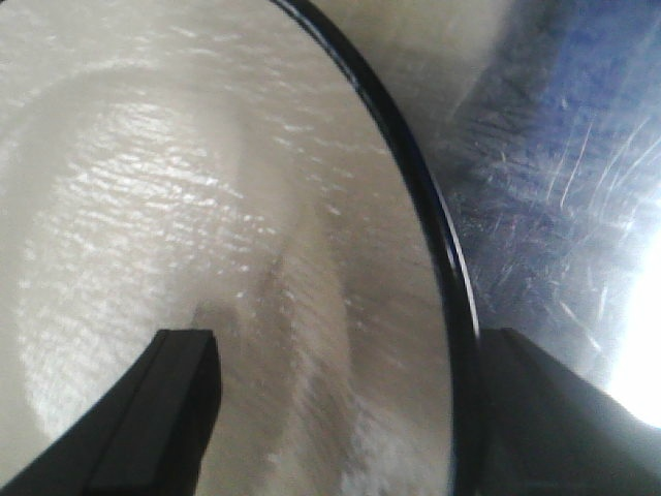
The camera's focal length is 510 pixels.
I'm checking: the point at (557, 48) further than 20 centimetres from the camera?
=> No
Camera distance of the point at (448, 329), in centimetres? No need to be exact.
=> 10 centimetres
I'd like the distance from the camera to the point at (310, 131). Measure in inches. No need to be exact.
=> 5 inches
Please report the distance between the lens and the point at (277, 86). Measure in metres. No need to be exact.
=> 0.12 metres
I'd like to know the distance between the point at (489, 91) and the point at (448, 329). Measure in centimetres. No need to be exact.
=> 7 centimetres
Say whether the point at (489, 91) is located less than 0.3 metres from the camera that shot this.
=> Yes
